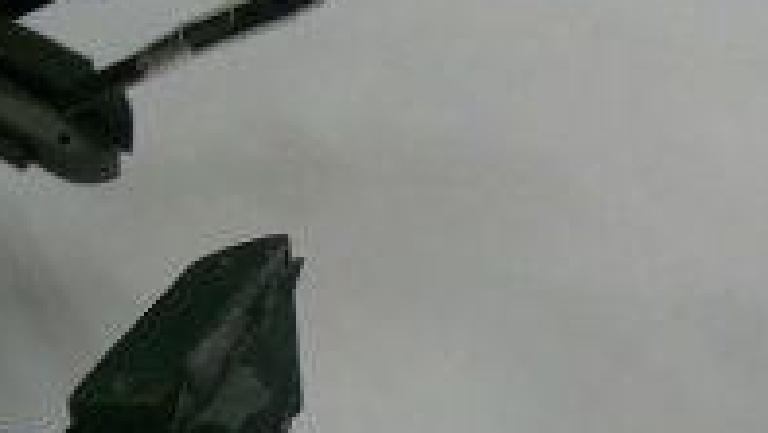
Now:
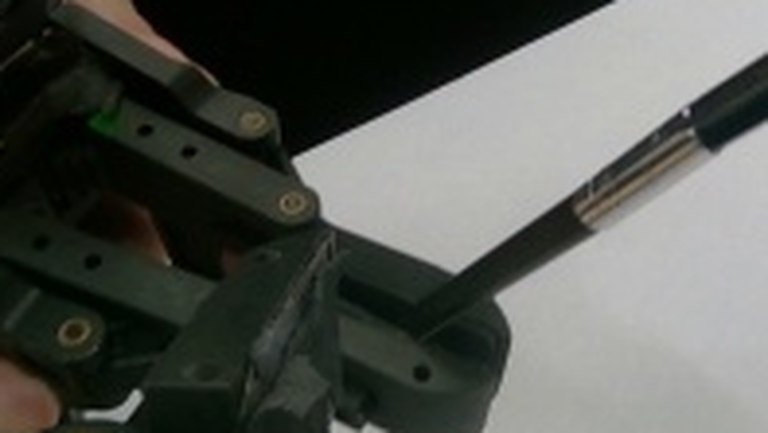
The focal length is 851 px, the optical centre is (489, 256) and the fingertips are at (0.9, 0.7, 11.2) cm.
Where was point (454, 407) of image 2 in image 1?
[92, 165]
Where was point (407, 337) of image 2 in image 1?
[55, 113]
